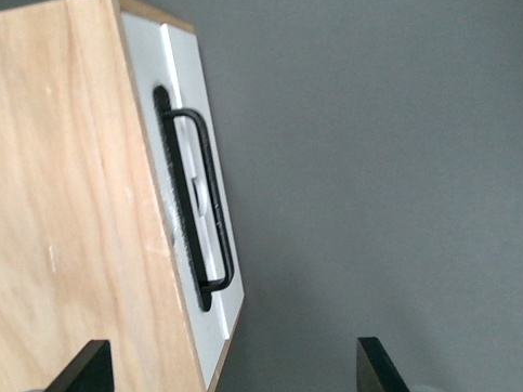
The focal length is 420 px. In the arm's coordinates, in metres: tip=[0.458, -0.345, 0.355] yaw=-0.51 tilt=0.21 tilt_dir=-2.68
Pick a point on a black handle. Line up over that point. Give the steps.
Black handle: at (207, 286)
Going straight down, the gripper lands at: (289, 179)
Gap right in the picture ≈ -0.067 m
Gap up in the picture ≈ -0.067 m
Picture right, in the arm's axes = (cos(yaw), sin(yaw)) = (cos(-0.51), sin(-0.51)) = (0.873, -0.488)
Picture up, in the arm's axes = (-sin(yaw), cos(yaw)) = (0.488, 0.873)
Move = gap right × picture right + gap up × picture up = -0.067 × (0.873, -0.488) + (-0.067) × (0.488, 0.873) = (-0.091, -0.026) m
New position = tip + move = (0.458, -0.345) + (-0.091, -0.026) = (0.367, -0.371) m
Length of the move = √((-0.091)² + (-0.026)²) = 0.095 m
Already lined up (within 0.02 m)? 0.095 ≥ 0.02, so no
